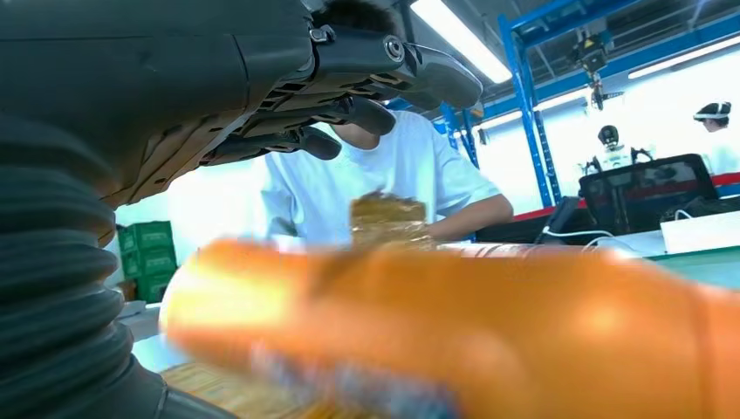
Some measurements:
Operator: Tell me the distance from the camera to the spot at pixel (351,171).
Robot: approx. 898 millimeters
